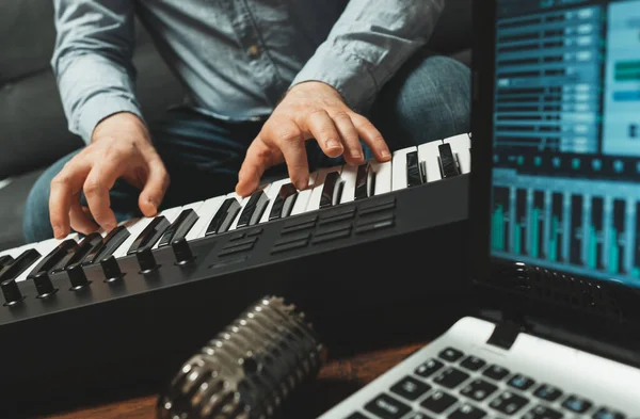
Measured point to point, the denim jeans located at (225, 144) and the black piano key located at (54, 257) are 10.4 inches apart.
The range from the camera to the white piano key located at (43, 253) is 26.7 inches.
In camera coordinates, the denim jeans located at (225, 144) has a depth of 33.9 inches.
